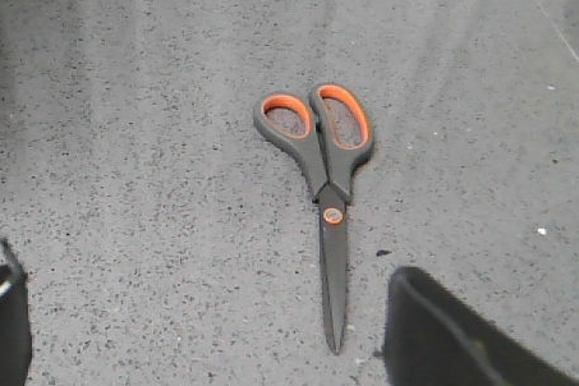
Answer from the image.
The scissors at pixel (327, 160) sits 27.5 cm from the gripper's fingertips.
